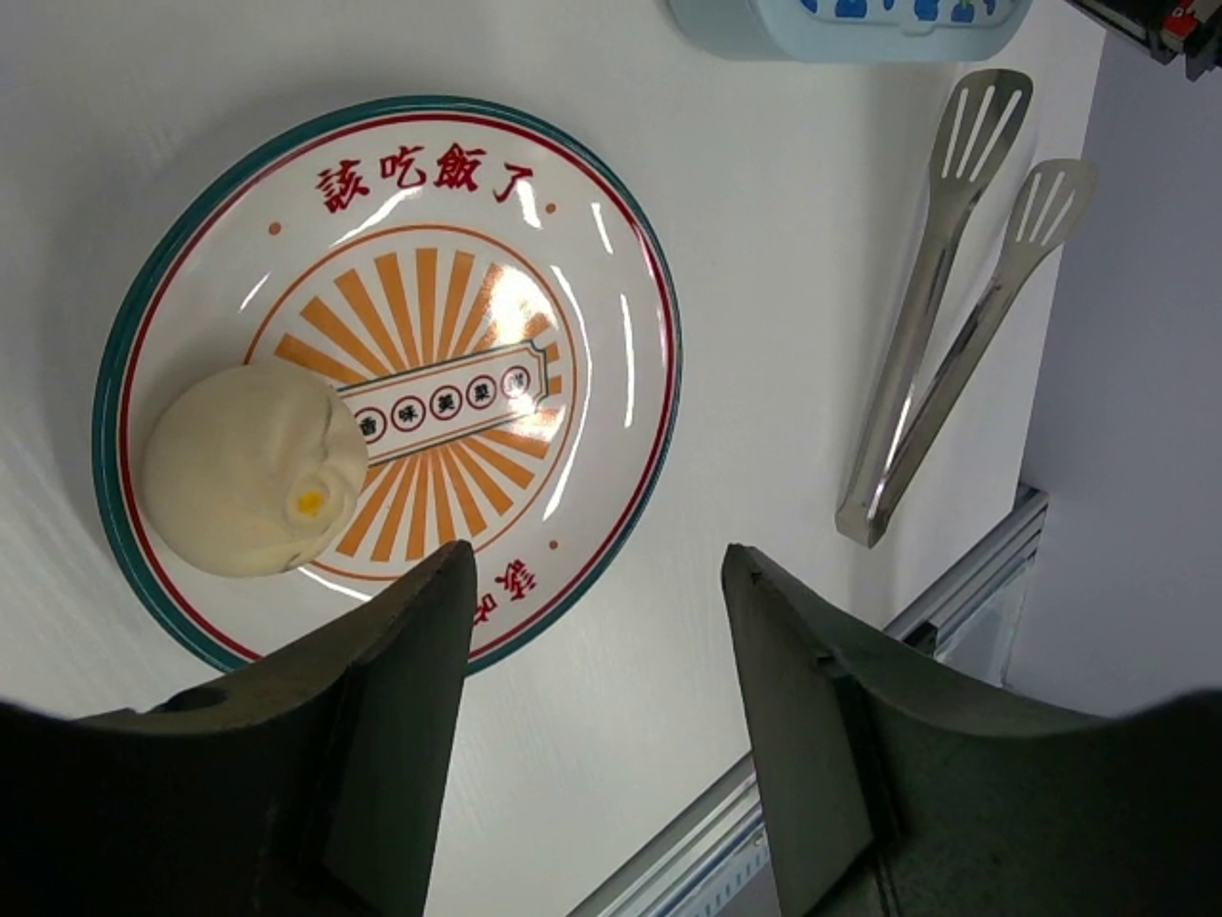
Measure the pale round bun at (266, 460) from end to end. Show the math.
True span ≈ 5.7 cm
Edge pixels: (167, 541), (341, 401)
Span in pixels = √((341 − 167)² + (541 − 401)²) = 223 px
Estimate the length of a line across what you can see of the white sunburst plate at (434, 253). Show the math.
True span ≈ 19.5 cm
Edge pixels: (98, 387), (679, 378)
Span in pixels = √((679 − 98)² + (387 − 378)²) = 581 px
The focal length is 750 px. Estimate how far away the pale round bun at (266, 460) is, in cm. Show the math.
Depth = focal length × true span ÷ span in pixels = 750 × 5.7 ÷ 223 = 19.2 cm
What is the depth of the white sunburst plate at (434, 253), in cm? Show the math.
Depth = focal length × true span ÷ span in pixels = 750 × 19.5 ÷ 581 = 25.2 cm
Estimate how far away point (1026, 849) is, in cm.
5.1
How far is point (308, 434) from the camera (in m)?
0.194
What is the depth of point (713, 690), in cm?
45.4
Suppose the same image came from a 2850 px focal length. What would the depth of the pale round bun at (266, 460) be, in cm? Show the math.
Depth = focal length × true span ÷ span in pixels = 2850 × 5.7 ÷ 223 = 72.8 cm
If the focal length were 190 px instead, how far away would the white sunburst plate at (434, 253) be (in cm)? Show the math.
Depth = focal length × true span ÷ span in pixels = 190 × 19.5 ÷ 581 = 6.4 cm
